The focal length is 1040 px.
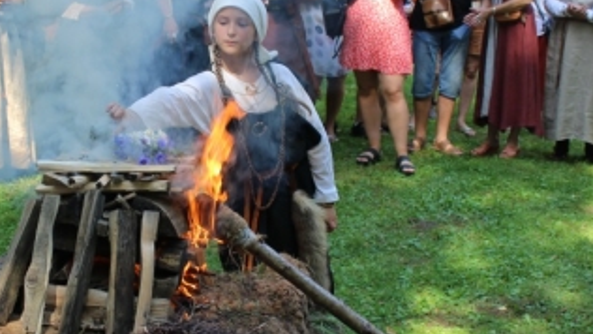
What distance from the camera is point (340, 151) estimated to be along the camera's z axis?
9263mm

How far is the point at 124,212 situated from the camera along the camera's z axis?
3395 mm

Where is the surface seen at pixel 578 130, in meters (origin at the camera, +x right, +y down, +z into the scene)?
(2.36, -0.31, 9.00)

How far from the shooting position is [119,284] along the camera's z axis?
3.29 metres

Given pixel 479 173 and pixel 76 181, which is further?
pixel 479 173

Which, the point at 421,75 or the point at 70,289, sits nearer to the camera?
the point at 70,289

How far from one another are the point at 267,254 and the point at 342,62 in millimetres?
5635

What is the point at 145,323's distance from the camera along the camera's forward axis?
10.9 feet

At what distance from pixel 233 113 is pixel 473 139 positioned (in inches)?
243

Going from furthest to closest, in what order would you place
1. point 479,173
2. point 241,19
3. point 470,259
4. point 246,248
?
point 479,173 > point 470,259 > point 241,19 > point 246,248

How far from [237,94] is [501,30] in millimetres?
5222

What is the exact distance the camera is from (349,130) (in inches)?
400

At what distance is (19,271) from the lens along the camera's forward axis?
343cm

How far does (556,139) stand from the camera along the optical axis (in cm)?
909

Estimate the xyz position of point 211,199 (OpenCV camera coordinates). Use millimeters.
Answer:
(-299, 115, 3627)

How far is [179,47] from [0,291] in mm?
4238

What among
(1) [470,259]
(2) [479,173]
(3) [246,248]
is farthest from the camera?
(2) [479,173]

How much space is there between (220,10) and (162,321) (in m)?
1.41

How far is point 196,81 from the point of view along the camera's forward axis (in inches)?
167

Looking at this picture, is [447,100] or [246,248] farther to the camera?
[447,100]

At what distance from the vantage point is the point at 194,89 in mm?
4212

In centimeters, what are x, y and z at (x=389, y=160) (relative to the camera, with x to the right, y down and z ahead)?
(79, -6, 901)

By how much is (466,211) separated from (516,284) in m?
1.49
